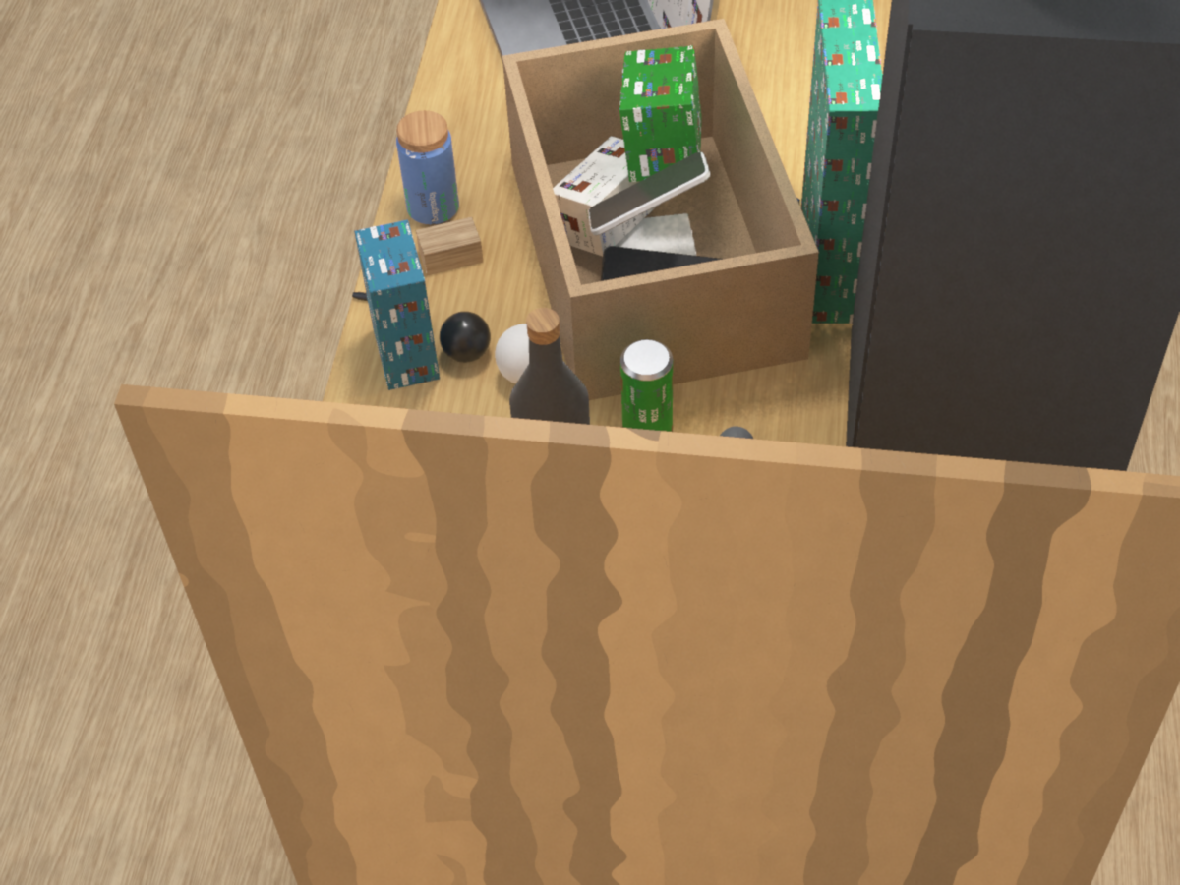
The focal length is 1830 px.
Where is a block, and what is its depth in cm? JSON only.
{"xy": [449, 246], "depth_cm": 208.1}
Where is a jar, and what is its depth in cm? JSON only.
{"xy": [427, 167], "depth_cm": 207.2}
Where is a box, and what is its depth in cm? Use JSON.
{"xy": [659, 109], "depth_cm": 196.3}
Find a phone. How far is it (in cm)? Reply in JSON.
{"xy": [648, 193], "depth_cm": 195.9}
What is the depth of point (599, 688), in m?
1.659
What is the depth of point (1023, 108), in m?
1.402
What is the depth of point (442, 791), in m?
1.869
